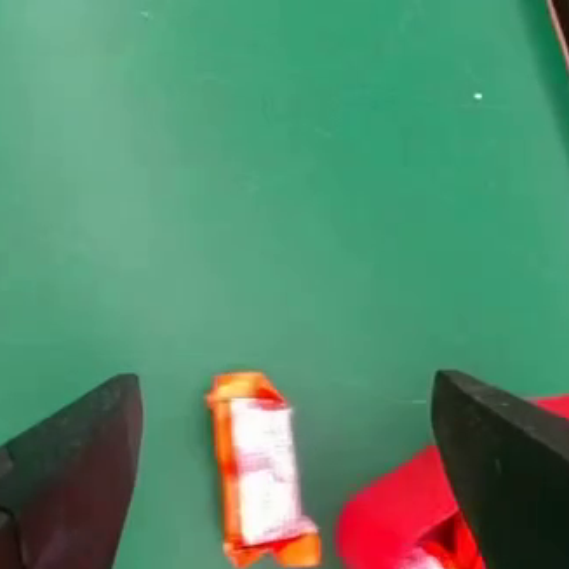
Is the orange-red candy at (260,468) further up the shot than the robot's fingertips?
Nope.

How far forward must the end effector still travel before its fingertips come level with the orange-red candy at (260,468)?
8 cm.

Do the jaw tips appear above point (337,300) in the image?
Nope.

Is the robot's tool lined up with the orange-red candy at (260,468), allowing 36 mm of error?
Nope

